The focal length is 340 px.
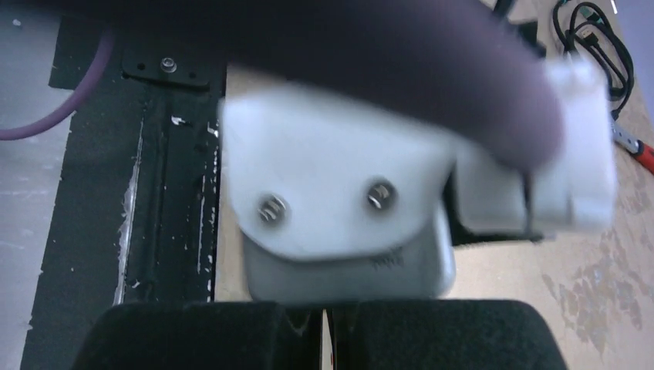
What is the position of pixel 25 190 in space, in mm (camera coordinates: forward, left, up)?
(232, 216, -1)

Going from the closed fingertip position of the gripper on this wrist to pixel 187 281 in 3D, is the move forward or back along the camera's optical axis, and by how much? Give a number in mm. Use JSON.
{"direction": "forward", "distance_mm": 108}

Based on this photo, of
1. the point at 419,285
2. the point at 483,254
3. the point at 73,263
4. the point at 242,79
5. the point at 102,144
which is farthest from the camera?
the point at 483,254

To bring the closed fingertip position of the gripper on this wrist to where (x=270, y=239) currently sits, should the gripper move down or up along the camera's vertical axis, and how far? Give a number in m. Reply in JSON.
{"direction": "up", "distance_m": 0.017}

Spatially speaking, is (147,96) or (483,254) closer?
(147,96)

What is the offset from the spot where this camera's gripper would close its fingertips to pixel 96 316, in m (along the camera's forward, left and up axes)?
(0.078, 0.160, -0.061)

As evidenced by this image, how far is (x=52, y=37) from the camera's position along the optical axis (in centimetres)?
26.4

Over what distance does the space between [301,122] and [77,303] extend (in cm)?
25.1

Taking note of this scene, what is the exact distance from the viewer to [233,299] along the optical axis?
0.267 metres

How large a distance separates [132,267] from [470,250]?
0.319 m

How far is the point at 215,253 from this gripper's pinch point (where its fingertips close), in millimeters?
156

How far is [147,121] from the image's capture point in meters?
0.276

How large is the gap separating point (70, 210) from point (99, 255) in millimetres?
39

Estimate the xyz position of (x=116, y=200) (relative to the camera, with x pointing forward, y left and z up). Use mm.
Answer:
(251, 164, -8)

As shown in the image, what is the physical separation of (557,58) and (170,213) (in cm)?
59.1

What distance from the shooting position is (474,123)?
5.1 cm

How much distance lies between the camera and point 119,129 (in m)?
0.265

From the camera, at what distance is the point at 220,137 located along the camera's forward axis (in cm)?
29.7

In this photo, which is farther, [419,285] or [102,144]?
[102,144]

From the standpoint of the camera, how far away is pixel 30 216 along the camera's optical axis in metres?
0.229

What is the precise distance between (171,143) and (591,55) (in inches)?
26.25

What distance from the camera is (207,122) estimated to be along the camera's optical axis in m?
0.296

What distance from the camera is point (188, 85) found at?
0.293 metres

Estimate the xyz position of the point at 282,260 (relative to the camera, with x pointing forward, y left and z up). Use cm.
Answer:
(6.3, 1.0, -1.3)

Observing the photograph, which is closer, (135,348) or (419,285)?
(135,348)

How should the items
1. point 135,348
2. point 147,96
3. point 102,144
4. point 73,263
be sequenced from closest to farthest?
1. point 135,348
2. point 73,263
3. point 102,144
4. point 147,96
